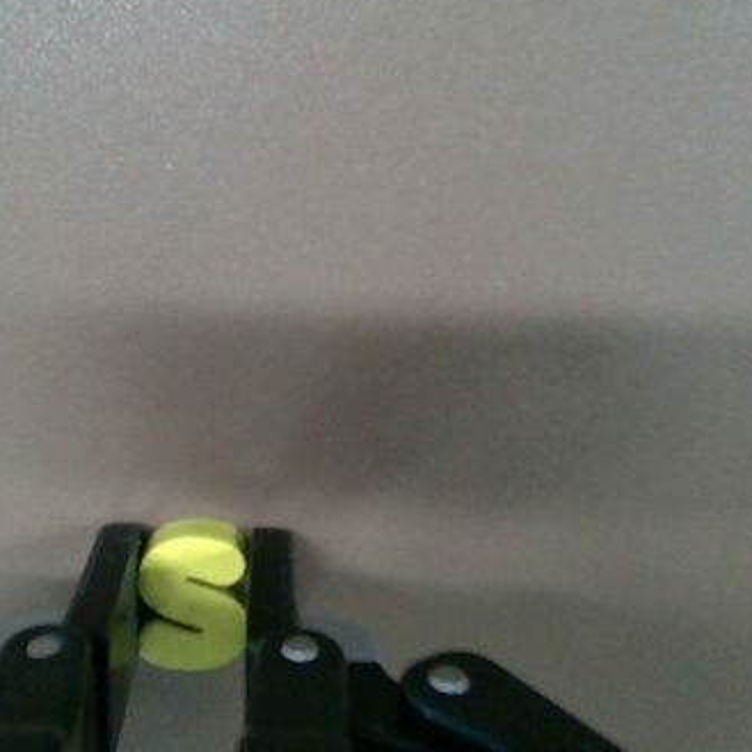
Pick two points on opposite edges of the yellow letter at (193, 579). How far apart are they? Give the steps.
Actual size ≈ 2.5 cm
Edges: (193, 520), (193, 668)
Size in pixels = 668 − 520 = 148 px
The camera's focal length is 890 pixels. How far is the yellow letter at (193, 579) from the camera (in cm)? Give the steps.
Depth = focal length × actual size / size in pixels = 890 × 2.5 / 148 = 15.0 cm
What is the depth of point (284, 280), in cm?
15.2
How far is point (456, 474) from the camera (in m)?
0.16
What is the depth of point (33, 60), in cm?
14.9
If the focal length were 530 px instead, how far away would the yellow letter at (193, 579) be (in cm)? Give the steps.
Depth = focal length × actual size / size in pixels = 530 × 2.5 / 148 = 9.0 cm
